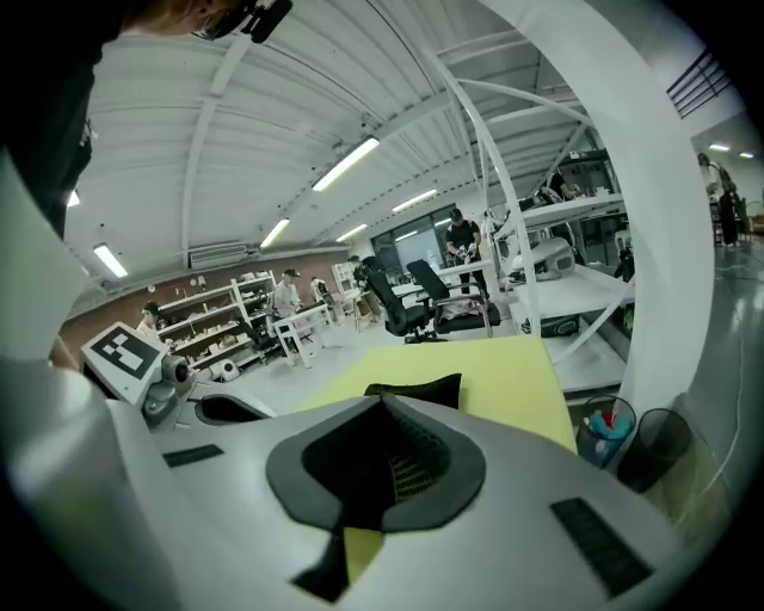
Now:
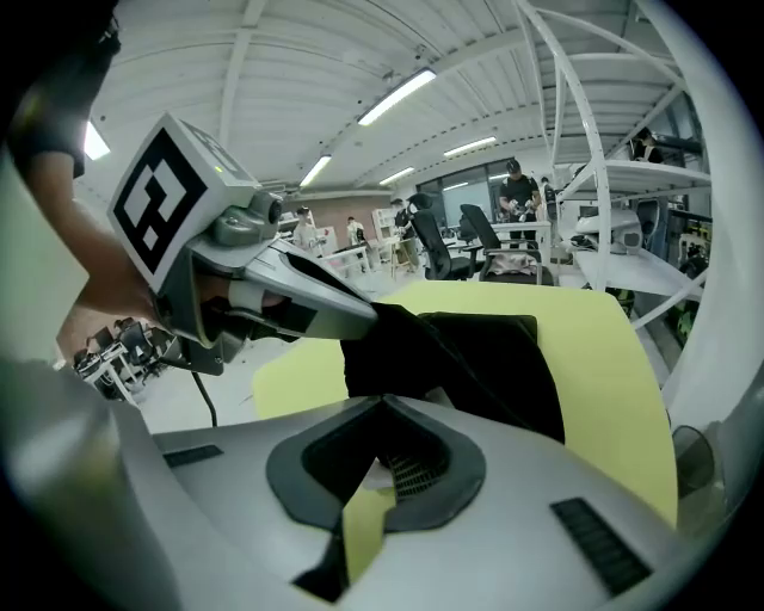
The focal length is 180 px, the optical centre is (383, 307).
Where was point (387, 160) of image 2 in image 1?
[342, 219]
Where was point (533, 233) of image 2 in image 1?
[479, 271]
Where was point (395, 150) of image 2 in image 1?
[349, 210]
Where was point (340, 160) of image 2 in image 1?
[298, 222]
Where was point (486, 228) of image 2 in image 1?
[433, 281]
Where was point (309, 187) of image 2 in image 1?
[270, 248]
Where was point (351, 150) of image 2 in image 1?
[308, 213]
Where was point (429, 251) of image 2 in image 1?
[386, 306]
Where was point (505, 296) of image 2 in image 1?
[443, 358]
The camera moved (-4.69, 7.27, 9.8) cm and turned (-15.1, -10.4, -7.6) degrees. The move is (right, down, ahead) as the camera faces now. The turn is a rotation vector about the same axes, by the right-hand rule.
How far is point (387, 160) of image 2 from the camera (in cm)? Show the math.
In image 1: (342, 219)
Lens distortion: too large to triangulate
Estimated depth ≈ 399.5 cm
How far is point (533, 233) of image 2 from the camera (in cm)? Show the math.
In image 1: (479, 271)
Lens distortion: too large to triangulate
Estimated depth ≈ 188.8 cm
